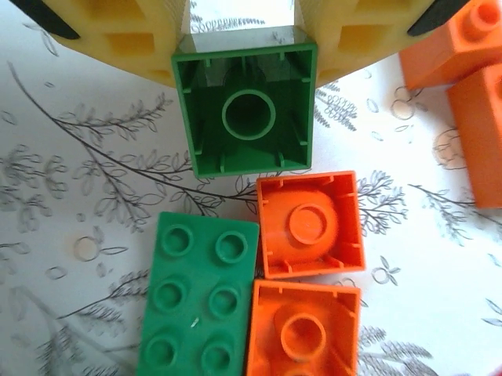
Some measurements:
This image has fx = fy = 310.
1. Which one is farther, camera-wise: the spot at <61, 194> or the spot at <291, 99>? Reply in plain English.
Depth comparison of the spot at <61, 194> and the spot at <291, 99>: the farther is the spot at <61, 194>.
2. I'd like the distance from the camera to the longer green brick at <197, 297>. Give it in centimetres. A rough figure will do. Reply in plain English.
From where the picture was taken, the longer green brick at <197, 297> is about 9 cm away.
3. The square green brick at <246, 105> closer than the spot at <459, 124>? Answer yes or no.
yes
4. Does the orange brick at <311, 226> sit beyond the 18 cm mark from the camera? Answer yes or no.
no
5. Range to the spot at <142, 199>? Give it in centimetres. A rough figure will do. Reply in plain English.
From the viewpoint of this photo, the spot at <142, 199> is 11 cm away.
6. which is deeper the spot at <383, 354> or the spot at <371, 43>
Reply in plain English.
Of the spot at <383, 354> and the spot at <371, 43>, the one farther from the camera is the spot at <383, 354>.
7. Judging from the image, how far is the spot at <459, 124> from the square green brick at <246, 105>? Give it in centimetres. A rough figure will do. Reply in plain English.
From the spot at <459, 124> to the square green brick at <246, 105> it is 8 cm.
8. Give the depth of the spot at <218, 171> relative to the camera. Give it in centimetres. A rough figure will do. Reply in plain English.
From the viewpoint of this photo, the spot at <218, 171> is 9 cm away.
